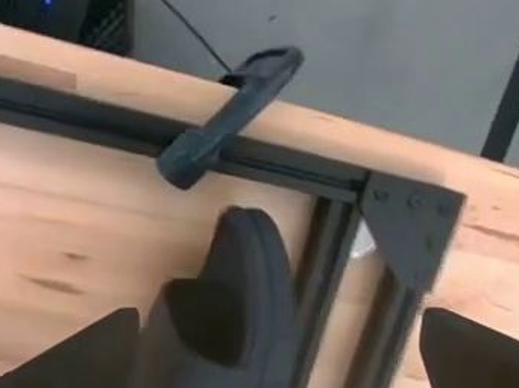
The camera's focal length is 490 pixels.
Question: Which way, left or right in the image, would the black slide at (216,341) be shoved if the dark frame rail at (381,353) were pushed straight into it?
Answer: Left

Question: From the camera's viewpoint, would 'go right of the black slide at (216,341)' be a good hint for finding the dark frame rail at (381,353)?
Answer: Yes

